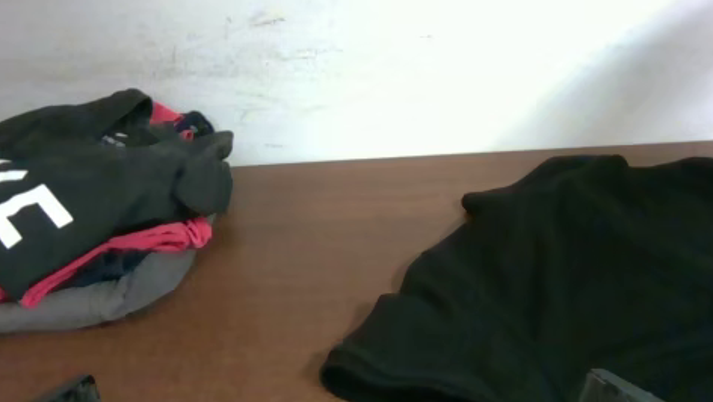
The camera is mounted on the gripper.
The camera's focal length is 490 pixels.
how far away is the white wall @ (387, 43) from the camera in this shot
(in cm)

Maybe 57.2 centimetres.

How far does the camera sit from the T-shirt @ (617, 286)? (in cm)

I'd say 38.0 centimetres.

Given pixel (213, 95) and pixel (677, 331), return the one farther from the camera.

Probably pixel (213, 95).

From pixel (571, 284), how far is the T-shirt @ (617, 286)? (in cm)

The distance is about 3.4 centimetres.

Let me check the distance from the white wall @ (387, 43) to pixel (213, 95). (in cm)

Looks like 21.2 centimetres.

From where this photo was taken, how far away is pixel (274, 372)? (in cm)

Around 31.8 centimetres.

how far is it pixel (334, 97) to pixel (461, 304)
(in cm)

32.5 centimetres or so.

